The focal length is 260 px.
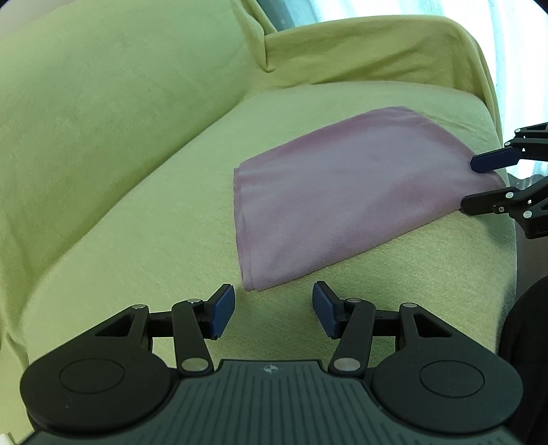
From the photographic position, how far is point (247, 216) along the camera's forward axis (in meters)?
0.256

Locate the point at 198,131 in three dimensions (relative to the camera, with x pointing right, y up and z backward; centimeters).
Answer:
(-16.7, 22.8, -53.3)

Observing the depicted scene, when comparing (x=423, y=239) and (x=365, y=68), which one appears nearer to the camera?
(x=423, y=239)

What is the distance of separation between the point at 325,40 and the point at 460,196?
583 millimetres

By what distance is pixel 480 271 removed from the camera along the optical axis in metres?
0.140

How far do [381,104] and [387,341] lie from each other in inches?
16.14

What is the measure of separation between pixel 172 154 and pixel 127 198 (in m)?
0.141

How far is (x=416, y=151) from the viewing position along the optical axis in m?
0.244

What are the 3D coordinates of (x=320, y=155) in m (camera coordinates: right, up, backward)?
(0.057, 0.090, -0.292)

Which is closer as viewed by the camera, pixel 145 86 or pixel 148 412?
pixel 148 412

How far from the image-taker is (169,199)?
356 millimetres

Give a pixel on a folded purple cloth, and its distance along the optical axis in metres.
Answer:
(343, 192), 0.234 metres

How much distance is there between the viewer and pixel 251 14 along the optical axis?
1.834ft

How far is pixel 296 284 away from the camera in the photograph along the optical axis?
0.621ft

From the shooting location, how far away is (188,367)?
59mm

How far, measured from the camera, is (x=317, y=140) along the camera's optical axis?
318 millimetres

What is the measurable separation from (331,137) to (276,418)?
32.4 cm

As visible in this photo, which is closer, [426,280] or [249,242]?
[426,280]
